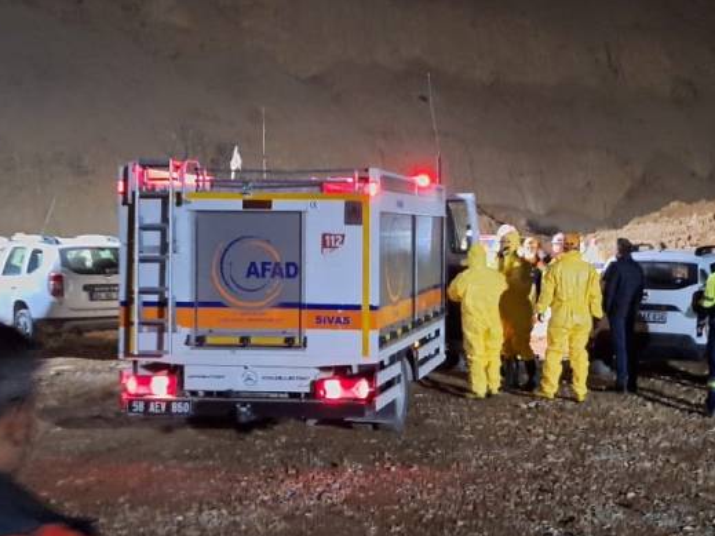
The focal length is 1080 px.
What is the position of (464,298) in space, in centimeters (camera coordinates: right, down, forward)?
(114, 32, 1143)

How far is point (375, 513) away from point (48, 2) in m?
40.1

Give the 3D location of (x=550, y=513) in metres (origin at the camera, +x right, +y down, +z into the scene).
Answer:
(1.30, 1.66, 7.25)

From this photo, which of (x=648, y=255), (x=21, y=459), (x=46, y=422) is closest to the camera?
(x=21, y=459)

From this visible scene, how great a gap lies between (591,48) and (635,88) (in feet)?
9.70

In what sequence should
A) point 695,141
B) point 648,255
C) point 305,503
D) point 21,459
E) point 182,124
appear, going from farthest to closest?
point 695,141
point 182,124
point 648,255
point 305,503
point 21,459

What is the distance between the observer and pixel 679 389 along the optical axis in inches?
480

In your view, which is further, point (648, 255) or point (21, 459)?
point (648, 255)

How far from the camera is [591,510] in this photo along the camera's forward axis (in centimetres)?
729

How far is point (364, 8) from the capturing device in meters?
48.8

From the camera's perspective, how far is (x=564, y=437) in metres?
9.57

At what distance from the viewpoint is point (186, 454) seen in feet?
30.3

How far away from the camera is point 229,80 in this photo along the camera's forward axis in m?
42.9

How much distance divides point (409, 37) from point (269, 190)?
4134 centimetres

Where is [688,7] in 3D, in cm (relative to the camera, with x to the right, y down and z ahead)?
(1820, -1434, 5852)

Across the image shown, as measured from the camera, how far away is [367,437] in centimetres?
974

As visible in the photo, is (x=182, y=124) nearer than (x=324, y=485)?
No

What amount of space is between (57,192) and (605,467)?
3099 cm

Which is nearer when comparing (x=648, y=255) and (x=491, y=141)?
(x=648, y=255)

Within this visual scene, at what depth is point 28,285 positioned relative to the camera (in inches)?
608

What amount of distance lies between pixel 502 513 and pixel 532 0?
49252 millimetres

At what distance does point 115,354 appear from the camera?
15796 mm

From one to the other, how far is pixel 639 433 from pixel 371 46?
40.0 m
